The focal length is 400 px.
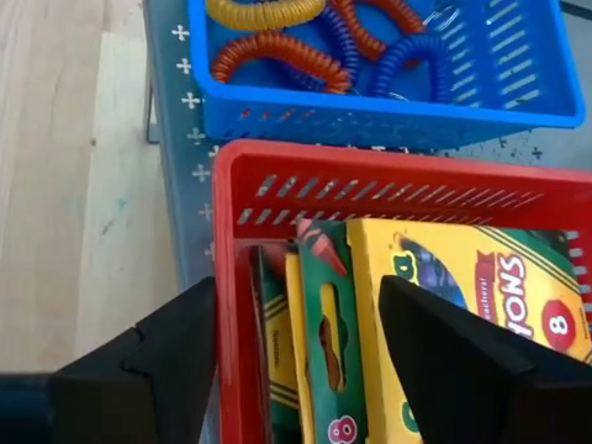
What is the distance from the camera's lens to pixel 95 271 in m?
0.258

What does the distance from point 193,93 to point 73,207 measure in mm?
150

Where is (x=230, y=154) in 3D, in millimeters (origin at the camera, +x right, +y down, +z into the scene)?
(-18, -18, 109)

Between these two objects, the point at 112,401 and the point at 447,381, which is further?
the point at 447,381

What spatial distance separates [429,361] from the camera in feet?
0.270

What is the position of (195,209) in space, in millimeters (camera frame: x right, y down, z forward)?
(-41, -5, 157)

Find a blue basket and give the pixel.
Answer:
(382,117)

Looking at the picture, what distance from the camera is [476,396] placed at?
0.069m

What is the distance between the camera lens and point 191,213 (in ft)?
0.513

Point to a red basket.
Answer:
[395, 202]

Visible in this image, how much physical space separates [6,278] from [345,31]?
245 mm

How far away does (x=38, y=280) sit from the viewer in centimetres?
24.3

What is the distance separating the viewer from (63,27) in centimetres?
28.7

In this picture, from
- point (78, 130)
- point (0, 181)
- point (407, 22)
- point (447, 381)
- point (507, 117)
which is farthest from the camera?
point (78, 130)

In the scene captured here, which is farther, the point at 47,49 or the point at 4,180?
the point at 47,49

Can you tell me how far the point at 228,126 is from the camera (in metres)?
0.147

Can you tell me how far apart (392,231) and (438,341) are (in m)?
0.054

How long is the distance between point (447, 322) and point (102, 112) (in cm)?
28.6

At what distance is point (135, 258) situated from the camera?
0.270m
